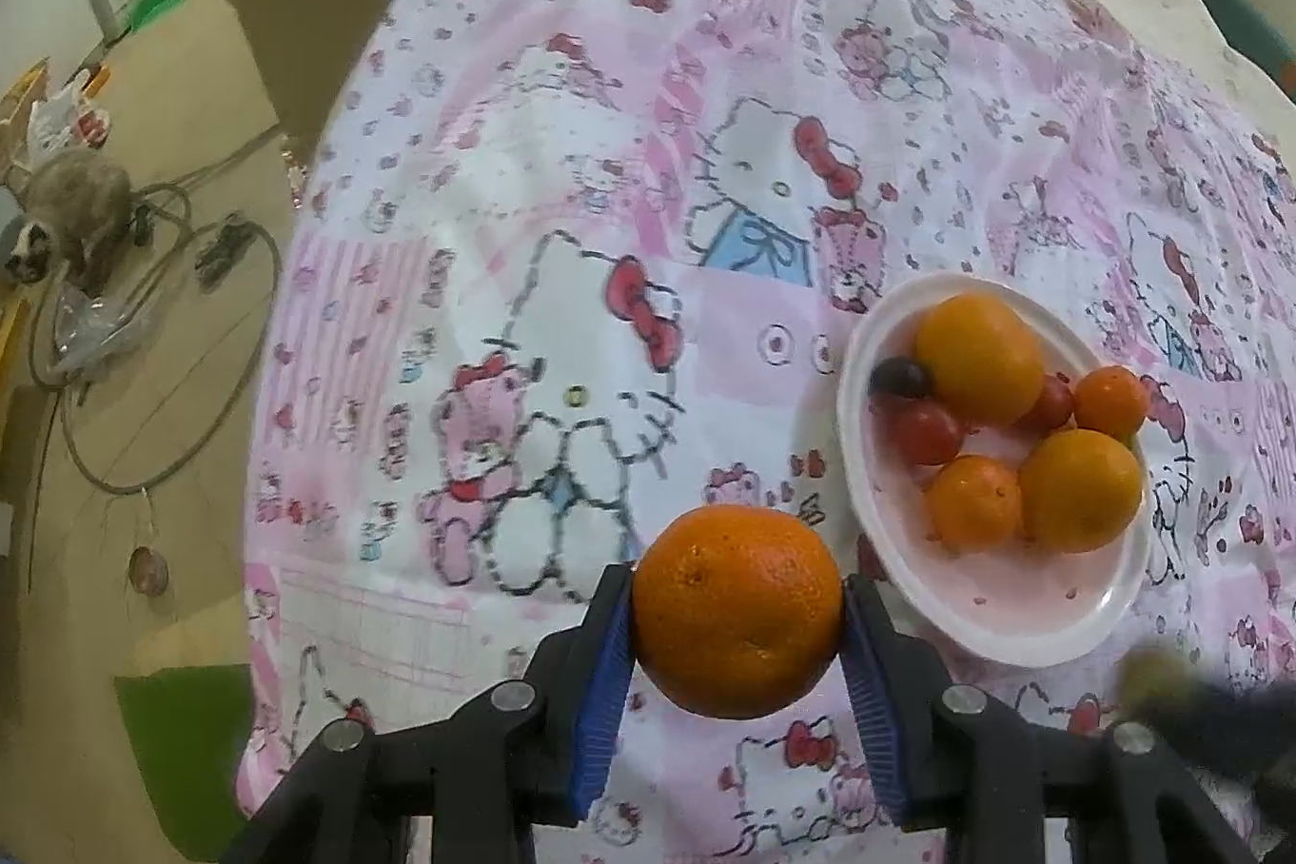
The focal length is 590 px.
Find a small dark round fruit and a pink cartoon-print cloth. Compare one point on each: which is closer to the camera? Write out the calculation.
Small dark round fruit: at (899, 376), depth ≈ 25.1 cm
Pink cartoon-print cloth: at (703, 88), depth ≈ 29.4 cm
Comparison: 25.1 < 29.4
Answer: small dark round fruit
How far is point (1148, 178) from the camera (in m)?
0.386
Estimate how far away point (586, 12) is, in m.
0.273
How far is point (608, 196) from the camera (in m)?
0.232
